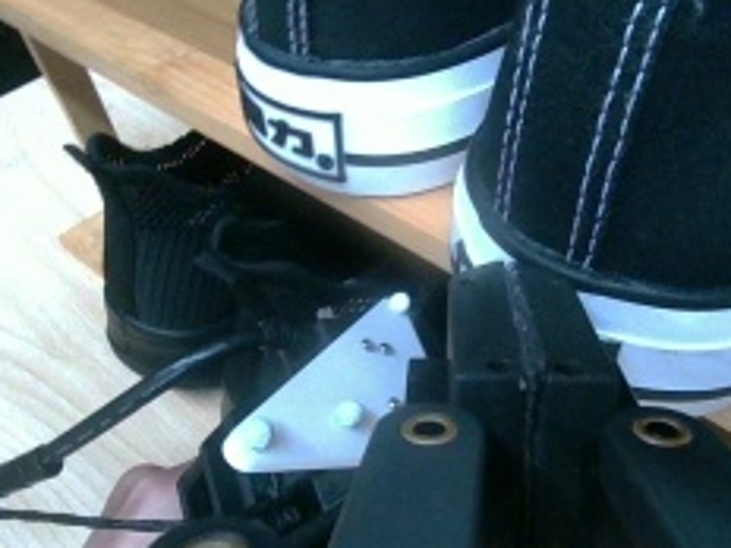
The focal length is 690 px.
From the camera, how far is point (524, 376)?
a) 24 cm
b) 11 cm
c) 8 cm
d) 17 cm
c

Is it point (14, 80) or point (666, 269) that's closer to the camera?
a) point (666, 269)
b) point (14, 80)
a

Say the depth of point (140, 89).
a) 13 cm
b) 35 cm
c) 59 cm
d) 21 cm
d

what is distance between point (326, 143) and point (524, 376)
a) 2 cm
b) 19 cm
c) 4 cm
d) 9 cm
d

